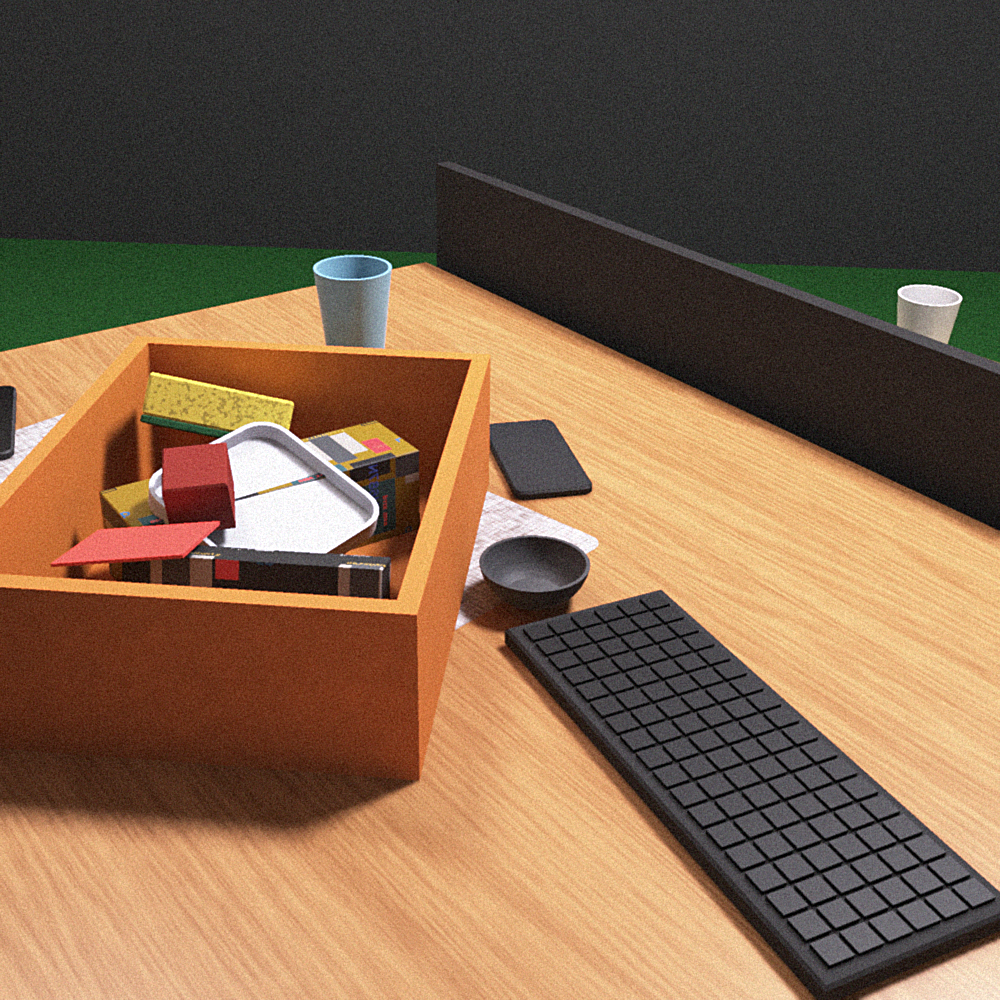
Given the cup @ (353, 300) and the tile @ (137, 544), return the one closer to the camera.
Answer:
the tile
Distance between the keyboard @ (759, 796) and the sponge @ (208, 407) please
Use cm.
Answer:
51.5 cm
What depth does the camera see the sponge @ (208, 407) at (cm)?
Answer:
105.3 cm
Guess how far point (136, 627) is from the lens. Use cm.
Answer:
80.2 cm
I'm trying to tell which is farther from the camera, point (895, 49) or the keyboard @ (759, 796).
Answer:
point (895, 49)
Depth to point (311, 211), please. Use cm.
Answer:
463.7 cm
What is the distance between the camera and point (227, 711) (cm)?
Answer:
82.4 cm
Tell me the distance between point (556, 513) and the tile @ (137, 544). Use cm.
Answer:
38.3 cm
